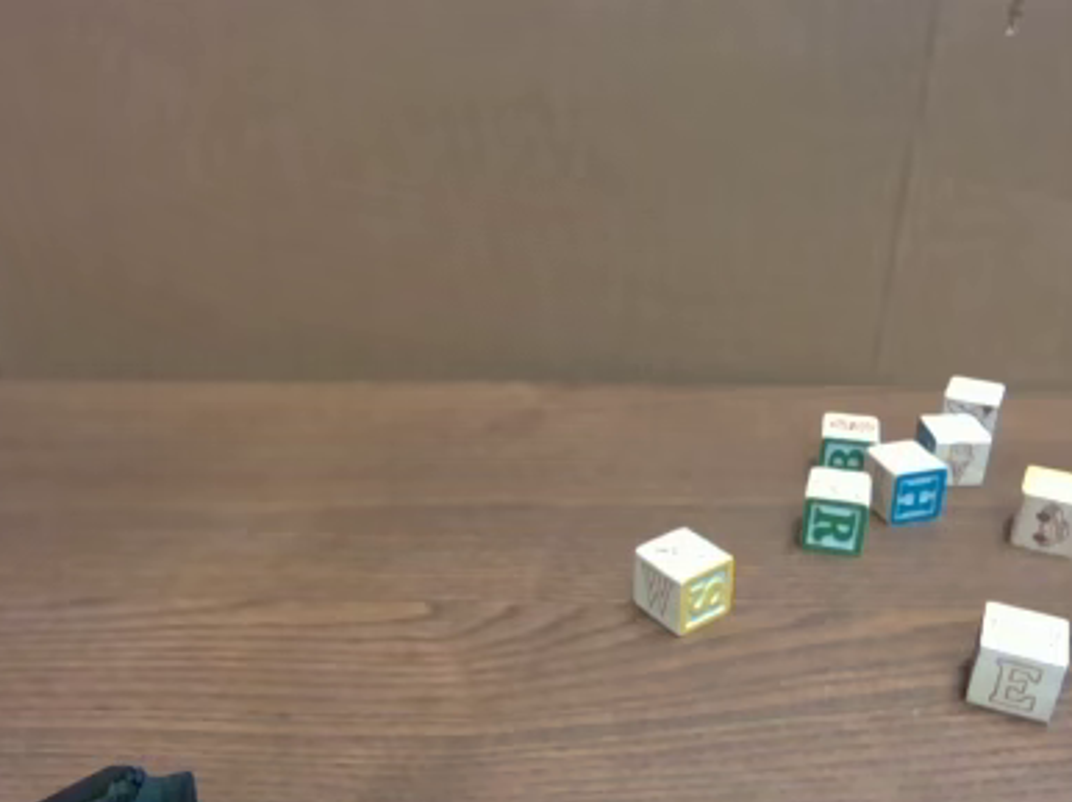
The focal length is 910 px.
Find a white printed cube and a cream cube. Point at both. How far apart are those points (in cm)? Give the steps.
White printed cube: at (1026, 636), depth ~ 33.7 cm
Cream cube: at (1051, 523), depth ~ 43.2 cm
Difference in the image plane ~ 7.0 cm
Depth difference = 43.2 - 33.7 = 9.5 cm
Straight-line distance = sqrt(difference in the image plane**2 + depth difference**2) = sqrt(7.0**2 + 9.5**2) = 11.8 cm
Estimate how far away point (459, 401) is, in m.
0.60
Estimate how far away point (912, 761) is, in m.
0.33
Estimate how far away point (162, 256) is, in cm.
63.8
